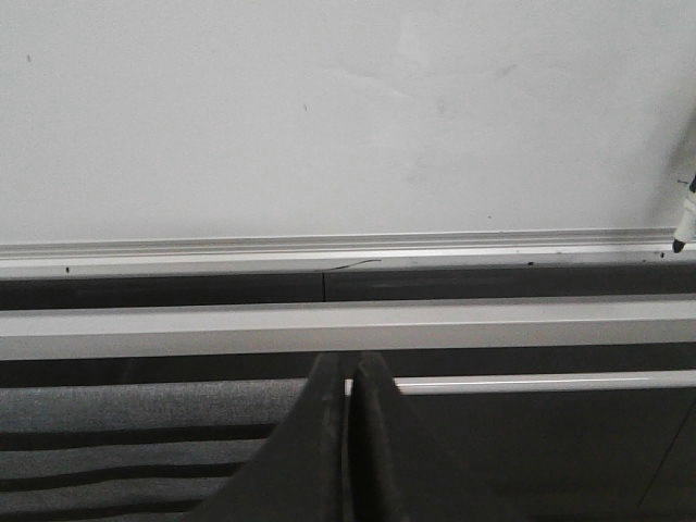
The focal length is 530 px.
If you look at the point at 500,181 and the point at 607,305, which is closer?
the point at 500,181

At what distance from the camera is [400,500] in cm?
6.5

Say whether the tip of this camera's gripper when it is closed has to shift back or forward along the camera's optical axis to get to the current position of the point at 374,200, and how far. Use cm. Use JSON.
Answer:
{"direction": "forward", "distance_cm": 12.6}

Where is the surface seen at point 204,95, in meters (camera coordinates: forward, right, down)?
(0.212, -0.057, -0.057)

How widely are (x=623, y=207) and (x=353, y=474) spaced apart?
0.661ft

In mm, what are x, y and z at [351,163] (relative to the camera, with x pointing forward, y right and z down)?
(230, 1, -33)

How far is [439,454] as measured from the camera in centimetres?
7.6

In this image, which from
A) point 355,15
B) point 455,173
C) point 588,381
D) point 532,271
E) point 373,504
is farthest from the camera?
point 588,381

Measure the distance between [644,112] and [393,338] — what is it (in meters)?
0.16

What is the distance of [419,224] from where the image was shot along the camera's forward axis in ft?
0.82

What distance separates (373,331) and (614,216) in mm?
130

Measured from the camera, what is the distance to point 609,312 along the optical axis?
0.29 meters

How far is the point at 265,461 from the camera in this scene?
0.07 meters

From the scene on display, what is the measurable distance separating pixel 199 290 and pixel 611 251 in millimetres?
203

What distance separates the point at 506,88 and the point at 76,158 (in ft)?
0.58

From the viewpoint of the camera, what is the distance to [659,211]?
250 mm

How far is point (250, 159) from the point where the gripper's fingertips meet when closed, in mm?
137

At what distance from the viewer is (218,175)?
23.2cm

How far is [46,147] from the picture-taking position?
8.79 inches

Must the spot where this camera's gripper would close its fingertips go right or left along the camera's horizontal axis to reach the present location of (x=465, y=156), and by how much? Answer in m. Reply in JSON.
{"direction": "right", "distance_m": 0.051}

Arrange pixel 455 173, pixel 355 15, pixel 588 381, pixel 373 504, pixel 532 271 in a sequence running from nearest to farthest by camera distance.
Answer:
pixel 373 504 < pixel 355 15 < pixel 455 173 < pixel 532 271 < pixel 588 381

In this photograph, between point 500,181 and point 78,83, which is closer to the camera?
point 78,83

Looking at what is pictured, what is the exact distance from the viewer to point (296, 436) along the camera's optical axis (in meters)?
0.08

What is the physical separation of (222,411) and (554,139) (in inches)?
9.40

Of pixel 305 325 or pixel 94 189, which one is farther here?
pixel 305 325

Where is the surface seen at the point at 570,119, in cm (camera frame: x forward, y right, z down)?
(22.1, 9.1, -4.9)

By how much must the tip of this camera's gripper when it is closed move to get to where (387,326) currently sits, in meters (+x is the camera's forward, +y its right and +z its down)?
(0.169, 0.021, 0.014)
